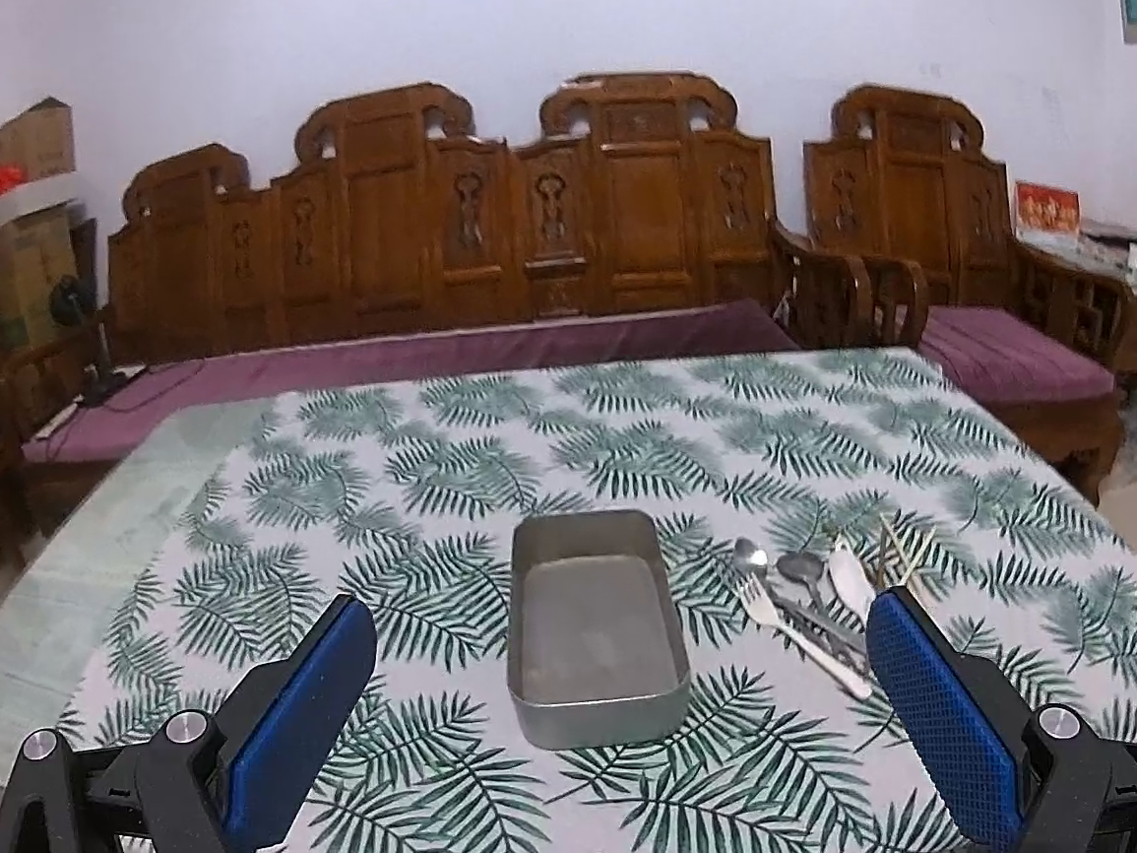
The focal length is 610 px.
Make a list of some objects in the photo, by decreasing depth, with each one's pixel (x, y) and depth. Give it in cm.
1. wooden armchair: [901, 174], 151.3 cm
2. purple seat cushion: [993, 356], 119.3 cm
3. purple seat cushion: [108, 432], 106.5 cm
4. metal spoon: [807, 569], 52.4 cm
5. white spoon: [755, 601], 49.1 cm
6. white spoon: [852, 584], 48.9 cm
7. gray metal tray: [598, 656], 44.7 cm

